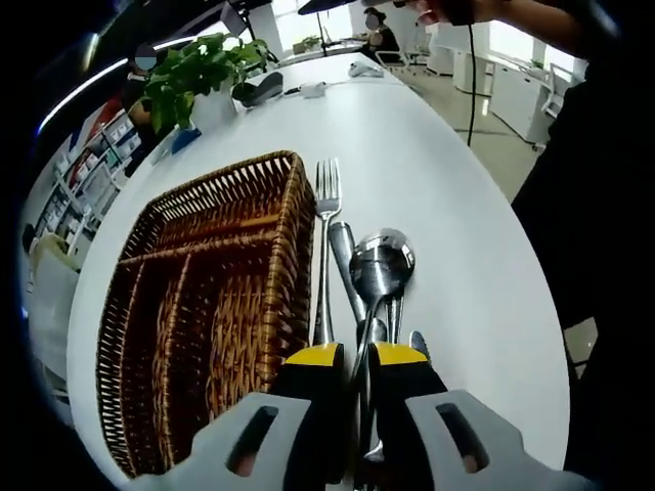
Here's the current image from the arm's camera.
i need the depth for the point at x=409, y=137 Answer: It's roughly 25.1 cm from the lens.
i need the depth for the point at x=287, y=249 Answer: It's roughly 12.5 cm from the lens.
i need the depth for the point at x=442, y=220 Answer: It's roughly 17.2 cm from the lens.
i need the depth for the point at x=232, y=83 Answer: It's roughly 42.1 cm from the lens.
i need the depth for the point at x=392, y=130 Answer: It's roughly 26.7 cm from the lens.
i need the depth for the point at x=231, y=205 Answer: It's roughly 21.8 cm from the lens.
